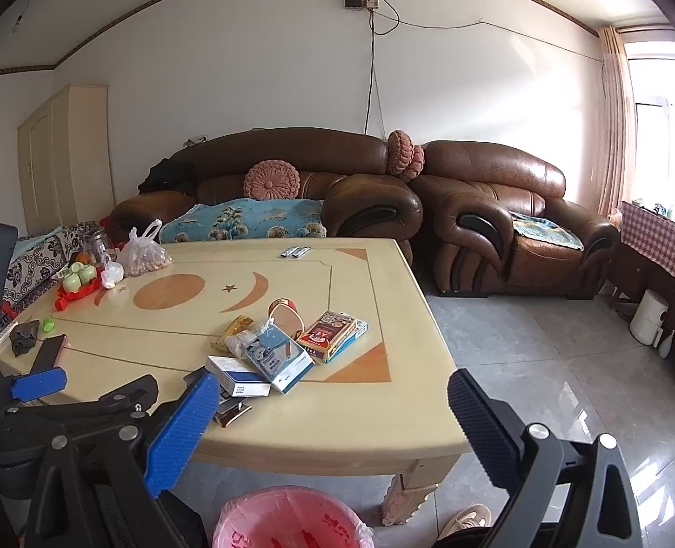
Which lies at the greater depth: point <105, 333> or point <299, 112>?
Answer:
Point <299, 112>.
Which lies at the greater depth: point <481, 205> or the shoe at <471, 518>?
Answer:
Point <481, 205>.
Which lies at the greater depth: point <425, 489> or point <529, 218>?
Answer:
Point <529, 218>.
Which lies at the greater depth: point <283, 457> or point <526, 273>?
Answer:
Point <526, 273>.
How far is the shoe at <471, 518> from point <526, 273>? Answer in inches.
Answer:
Around 52.9 in.
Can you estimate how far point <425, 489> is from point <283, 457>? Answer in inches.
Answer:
Around 11.1 in.
